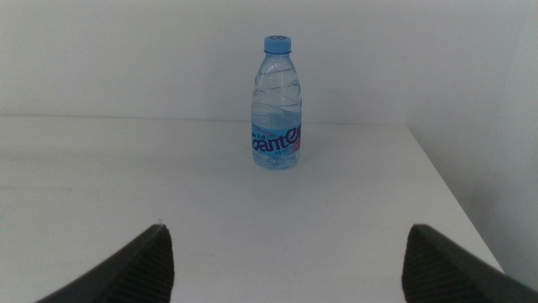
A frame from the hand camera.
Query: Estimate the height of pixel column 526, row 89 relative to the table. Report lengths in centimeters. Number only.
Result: 9.5
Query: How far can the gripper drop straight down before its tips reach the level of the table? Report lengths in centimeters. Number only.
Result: 17.4
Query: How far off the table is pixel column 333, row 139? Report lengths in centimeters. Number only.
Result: 0.0
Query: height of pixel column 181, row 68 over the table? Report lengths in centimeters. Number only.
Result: 9.1
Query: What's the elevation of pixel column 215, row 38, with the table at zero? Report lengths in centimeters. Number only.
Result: 13.9
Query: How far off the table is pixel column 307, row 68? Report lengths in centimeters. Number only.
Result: 9.8
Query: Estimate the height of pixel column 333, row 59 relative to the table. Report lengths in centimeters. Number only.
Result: 11.2
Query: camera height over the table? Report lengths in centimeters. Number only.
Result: 25.7
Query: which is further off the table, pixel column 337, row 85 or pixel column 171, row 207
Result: pixel column 337, row 85
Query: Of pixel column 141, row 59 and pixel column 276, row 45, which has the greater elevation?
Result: pixel column 276, row 45
